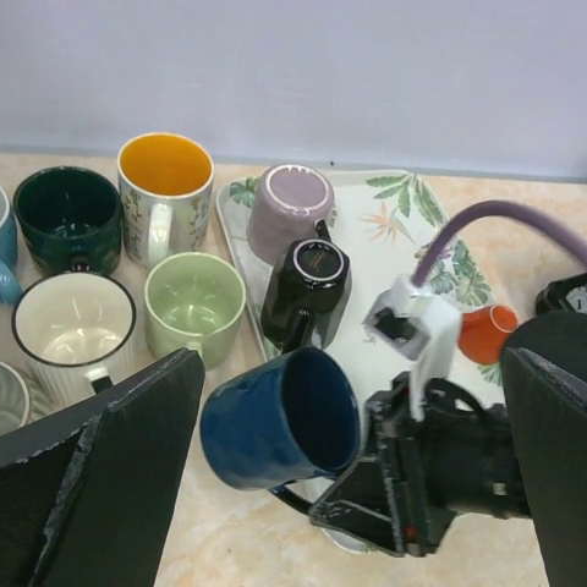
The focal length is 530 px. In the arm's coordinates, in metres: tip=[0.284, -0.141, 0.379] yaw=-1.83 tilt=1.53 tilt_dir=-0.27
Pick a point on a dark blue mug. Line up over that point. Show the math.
Dark blue mug: pixel (279, 424)
Spot straight below the gripper: (220, 580)
Gap right in the image ≈ 0.010 m
Gap up in the image ≈ 0.060 m
Image right, in the arm's axes = (cos(yaw), sin(yaw)) = (cos(-1.83), sin(-1.83)) = (-0.256, -0.967)
Image up, in the arm's axes = (-sin(yaw), cos(yaw)) = (0.967, -0.256)
Move = gap right · image right + gap up · image up = 0.010 · (-0.256, -0.967) + 0.060 · (0.967, -0.256) = (0.055, -0.025) m
Goal = tip + move = (0.284, -0.141) + (0.055, -0.025) = (0.339, -0.166) m
Length of the move = √(0.055² + (-0.025)²) = 0.060 m
Already lined up (within 0.02 m)? 0.060 ≥ 0.02, so no
